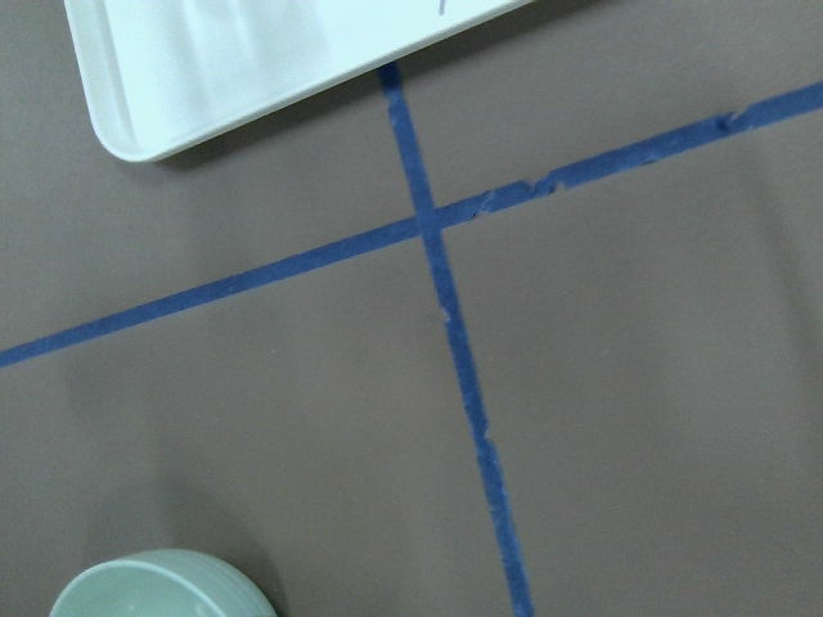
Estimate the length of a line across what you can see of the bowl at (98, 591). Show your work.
Physical span: about 8.8 cm
Opposite edges: (70, 582), (252, 582)
Span in the image = 252 - 70 = 182 px
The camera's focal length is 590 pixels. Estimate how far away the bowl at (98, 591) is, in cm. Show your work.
Depth = focal length * physical span / span in the image = 590 * 8.8 / 182 = 28.5 cm
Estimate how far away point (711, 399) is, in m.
0.247
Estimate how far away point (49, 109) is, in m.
0.352
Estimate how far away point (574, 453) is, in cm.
26.6
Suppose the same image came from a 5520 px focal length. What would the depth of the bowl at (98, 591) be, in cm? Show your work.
Depth = focal length * physical span / span in the image = 5520 * 8.8 / 182 = 266.9 cm
